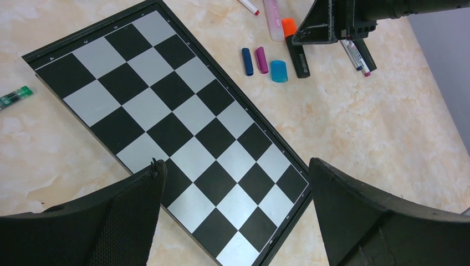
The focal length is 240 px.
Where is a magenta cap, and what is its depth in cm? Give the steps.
Position in the image: (260, 51)
Edges: (258, 47), (264, 73)
Apparent span = sqrt((264 - 258)^2 + (73 - 47)^2) = 27 px
Physical span: about 4.2 cm
Distance = focal length * physical span / apparent span = 240 * 4.2 / 27 = 37.3 cm
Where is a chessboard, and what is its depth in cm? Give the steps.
Position in the image: (131, 73)
Edges: (89, 27), (284, 239)
Apparent span = sqrt((284 - 89)^2 + (239 - 27)^2) = 288 px
Physical span: about 31.4 cm
Distance = focal length * physical span / apparent span = 240 * 31.4 / 288 = 26.2 cm
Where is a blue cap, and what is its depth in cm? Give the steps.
Position in the image: (278, 65)
Edges: (278, 60), (280, 82)
Apparent span = sqrt((280 - 278)^2 + (82 - 60)^2) = 22 px
Physical span: about 3.4 cm
Distance = focal length * physical span / apparent span = 240 * 3.4 / 22 = 37.1 cm
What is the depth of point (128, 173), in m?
0.262
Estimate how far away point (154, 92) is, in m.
0.258
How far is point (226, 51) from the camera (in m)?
0.356
